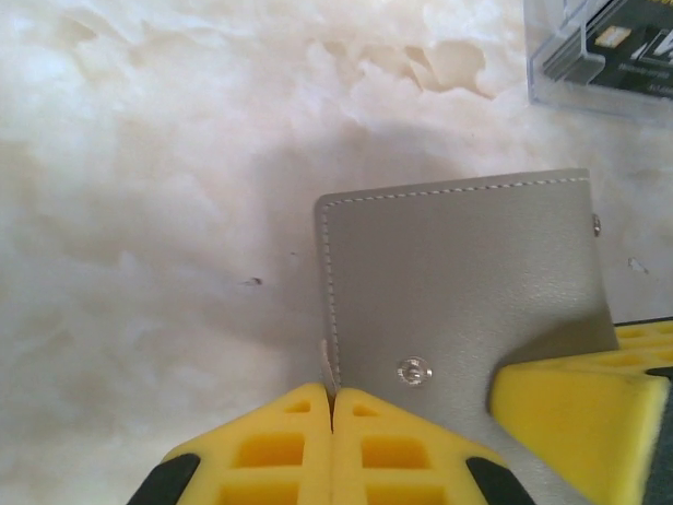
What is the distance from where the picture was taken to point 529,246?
4.62 inches

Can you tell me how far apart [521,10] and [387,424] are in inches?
8.38

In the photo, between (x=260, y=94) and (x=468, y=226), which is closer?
(x=468, y=226)

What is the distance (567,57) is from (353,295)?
0.153 metres

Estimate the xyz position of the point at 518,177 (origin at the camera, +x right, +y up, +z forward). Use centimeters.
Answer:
(4.9, 2.0, 11.7)

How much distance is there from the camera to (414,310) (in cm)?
11.8

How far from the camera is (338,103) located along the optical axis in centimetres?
17.4

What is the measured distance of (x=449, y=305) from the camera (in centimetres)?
11.8

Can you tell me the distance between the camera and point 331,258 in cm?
11.7

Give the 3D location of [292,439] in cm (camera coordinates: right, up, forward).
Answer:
(-0.7, -3.1, 7.1)

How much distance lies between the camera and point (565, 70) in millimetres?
187

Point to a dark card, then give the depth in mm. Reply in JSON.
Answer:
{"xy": [642, 47], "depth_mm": 185}

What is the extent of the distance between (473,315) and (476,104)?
114mm

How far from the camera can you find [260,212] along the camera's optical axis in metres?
0.160

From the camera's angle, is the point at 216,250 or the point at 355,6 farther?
the point at 355,6

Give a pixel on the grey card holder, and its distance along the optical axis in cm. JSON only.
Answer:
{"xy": [457, 273], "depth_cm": 11.7}

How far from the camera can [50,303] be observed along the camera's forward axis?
13.8 cm

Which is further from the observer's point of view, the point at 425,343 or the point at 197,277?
the point at 197,277

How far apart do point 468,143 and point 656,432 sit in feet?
0.426
